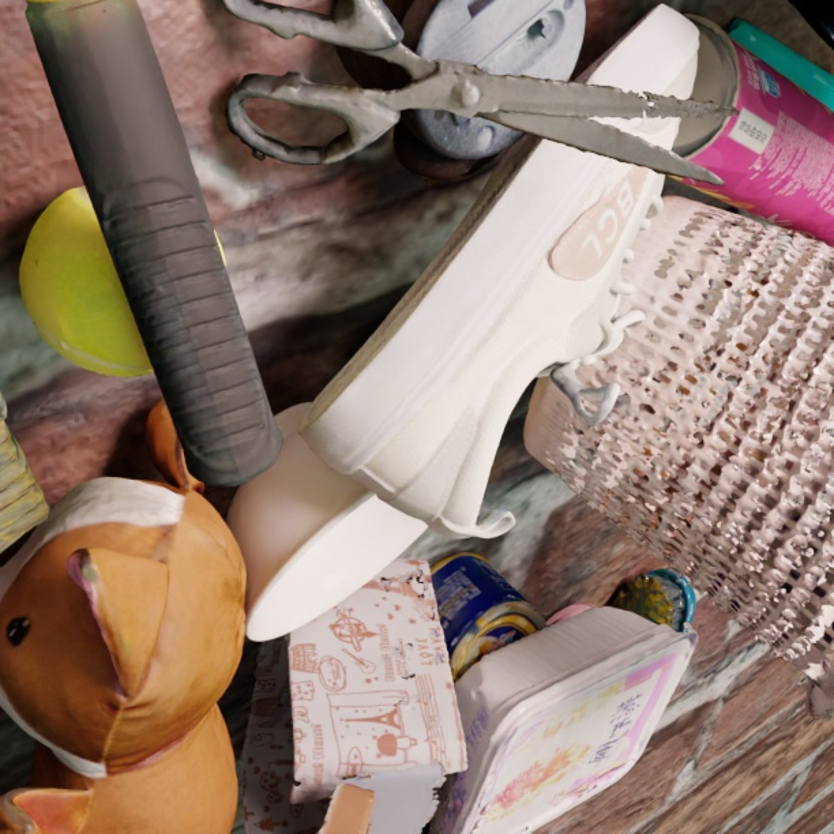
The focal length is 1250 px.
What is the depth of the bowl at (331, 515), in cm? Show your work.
Endpoints: (247, 636), (385, 501)
Real size ≈ 8.3 cm
Size in the image = √((385 - 247)² + (636 - 501)²) = 193 px
Distance from the camera = focal length × real size / size in the image = 1250 × 8.3 / 193 = 53.8 cm
